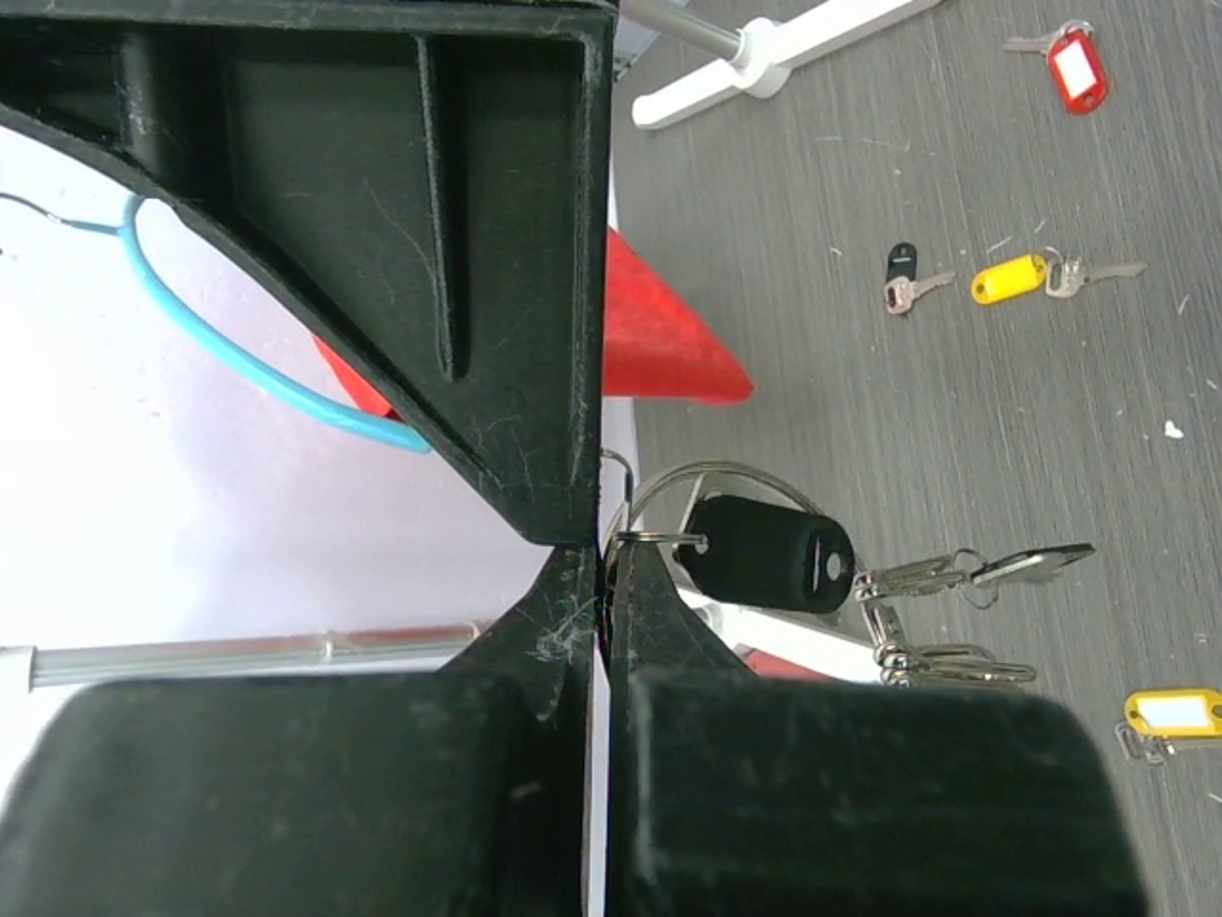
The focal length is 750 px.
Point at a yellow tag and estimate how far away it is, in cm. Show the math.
Location: (1003, 281)
Endpoints: (971, 292), (1047, 266)
Size in pixels = √((1047 − 971)² + (292 − 266)²) = 80 px
Actual size ≈ 4.6 cm
Depth = focal length × actual size ÷ size in pixels = 750 × 4.6 ÷ 80 = 43.1 cm
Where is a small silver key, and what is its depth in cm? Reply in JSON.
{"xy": [902, 291], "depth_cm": 52.3}
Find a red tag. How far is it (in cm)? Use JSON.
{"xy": [1079, 75], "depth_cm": 42.1}
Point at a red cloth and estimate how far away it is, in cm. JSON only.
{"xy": [659, 348], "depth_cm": 44.8}
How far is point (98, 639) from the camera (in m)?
0.584
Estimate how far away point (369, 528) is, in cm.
70.1
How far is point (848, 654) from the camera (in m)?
0.540
